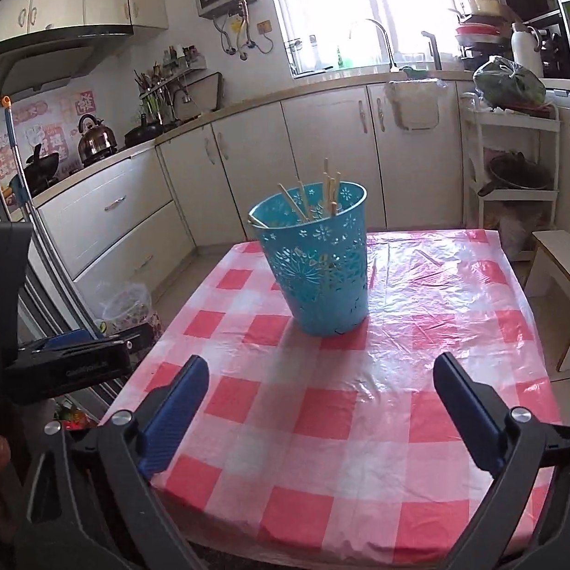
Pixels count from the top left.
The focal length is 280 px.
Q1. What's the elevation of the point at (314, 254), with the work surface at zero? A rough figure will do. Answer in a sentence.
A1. The point at (314, 254) is 12 cm above the work surface.

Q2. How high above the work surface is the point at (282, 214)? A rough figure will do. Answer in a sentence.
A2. Measured up from the work surface, the point at (282, 214) is at 13 cm.

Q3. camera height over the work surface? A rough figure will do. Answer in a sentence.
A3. The lens's height over the work surface is 25 cm.

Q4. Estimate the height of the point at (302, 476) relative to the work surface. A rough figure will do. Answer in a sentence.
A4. The point at (302, 476) is 0 cm above the work surface.

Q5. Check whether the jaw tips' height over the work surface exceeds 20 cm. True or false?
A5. False.

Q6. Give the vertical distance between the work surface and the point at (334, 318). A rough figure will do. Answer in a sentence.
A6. Measured up from the work surface, the point at (334, 318) is at 3 cm.

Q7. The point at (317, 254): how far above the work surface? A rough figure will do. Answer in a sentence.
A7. Relative to the work surface, the height of the point at (317, 254) is 12 cm.

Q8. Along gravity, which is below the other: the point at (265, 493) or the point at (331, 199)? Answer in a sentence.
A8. The one that's lower is the point at (265, 493).

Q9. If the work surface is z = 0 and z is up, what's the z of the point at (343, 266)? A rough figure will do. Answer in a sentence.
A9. Measured up from the work surface, the point at (343, 266) is at 10 cm.

